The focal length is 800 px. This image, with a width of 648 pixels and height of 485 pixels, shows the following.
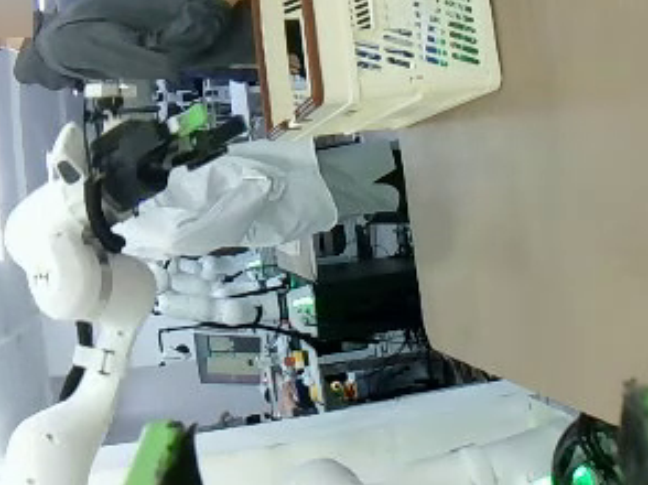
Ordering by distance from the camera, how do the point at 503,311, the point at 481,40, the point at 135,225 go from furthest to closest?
the point at 135,225 > the point at 503,311 > the point at 481,40

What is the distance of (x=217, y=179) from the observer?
1952 millimetres

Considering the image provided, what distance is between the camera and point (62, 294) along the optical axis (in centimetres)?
91.6

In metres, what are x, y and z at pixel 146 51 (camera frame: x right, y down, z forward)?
(-0.447, -0.465, 1.917)

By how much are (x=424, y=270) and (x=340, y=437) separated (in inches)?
34.53

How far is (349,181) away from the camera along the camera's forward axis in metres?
2.100

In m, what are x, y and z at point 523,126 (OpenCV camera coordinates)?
(0.199, -0.116, 0.778)

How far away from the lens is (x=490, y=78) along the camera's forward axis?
0.810m

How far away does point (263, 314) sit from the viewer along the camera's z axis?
126.64 inches

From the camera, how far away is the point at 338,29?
0.763 meters

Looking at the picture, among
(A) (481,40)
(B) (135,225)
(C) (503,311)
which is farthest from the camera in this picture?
(B) (135,225)

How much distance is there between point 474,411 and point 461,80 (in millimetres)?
1331

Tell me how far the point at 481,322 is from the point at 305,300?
2.105 m

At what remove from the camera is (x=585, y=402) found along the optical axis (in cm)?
72.1

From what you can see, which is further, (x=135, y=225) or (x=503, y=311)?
(x=135, y=225)

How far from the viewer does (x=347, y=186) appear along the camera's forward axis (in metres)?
2.097

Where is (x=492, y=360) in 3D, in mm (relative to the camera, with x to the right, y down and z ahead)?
(202, 144, 946)

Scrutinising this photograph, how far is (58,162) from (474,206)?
0.495 meters

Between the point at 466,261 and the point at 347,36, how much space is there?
1.163 ft

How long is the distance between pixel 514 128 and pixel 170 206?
1.240 metres

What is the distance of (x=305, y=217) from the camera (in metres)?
2.065

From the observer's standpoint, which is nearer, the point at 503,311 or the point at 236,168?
the point at 503,311

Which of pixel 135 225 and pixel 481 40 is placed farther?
pixel 135 225
